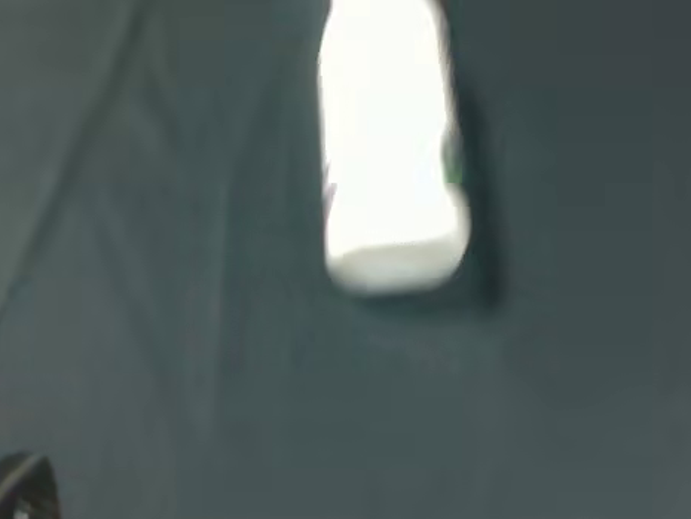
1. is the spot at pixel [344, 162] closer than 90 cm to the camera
yes
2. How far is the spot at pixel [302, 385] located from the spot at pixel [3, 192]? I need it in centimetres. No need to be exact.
It comes to 17 cm.
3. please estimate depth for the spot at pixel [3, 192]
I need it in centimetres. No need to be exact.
Roughly 42 cm.
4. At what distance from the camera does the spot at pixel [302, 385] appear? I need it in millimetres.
Maybe 366 mm.
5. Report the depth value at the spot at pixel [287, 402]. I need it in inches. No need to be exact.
It's roughly 14 in from the lens.
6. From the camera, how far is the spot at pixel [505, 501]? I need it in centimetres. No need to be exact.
The camera is 34 cm from the spot at pixel [505, 501].
